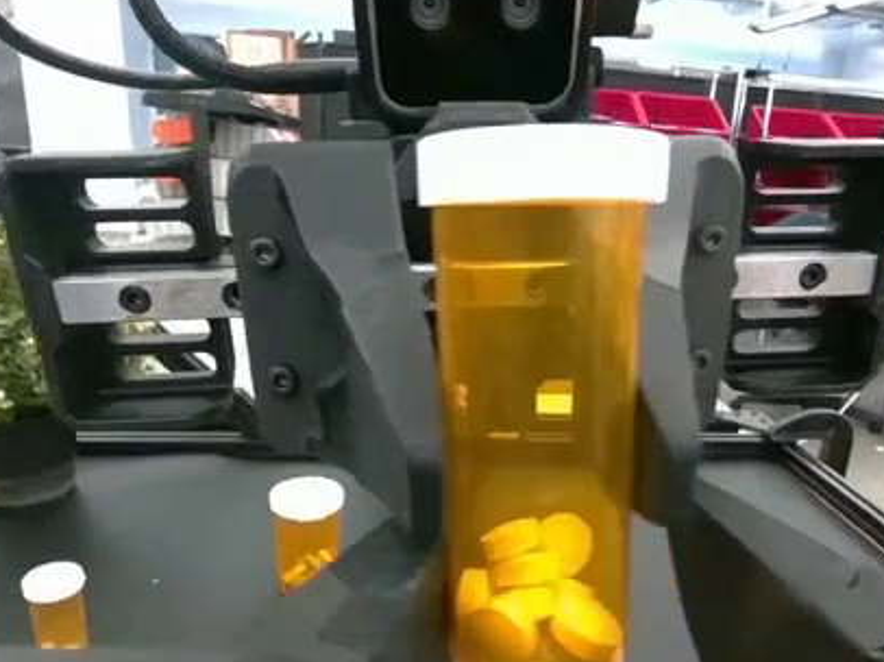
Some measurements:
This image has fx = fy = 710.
In real life, the white cap at x=530, y=162 is about 2.8 centimeters long.
Looking through the camera, the white cap at x=530, y=162 is about 7.2 centimeters away.
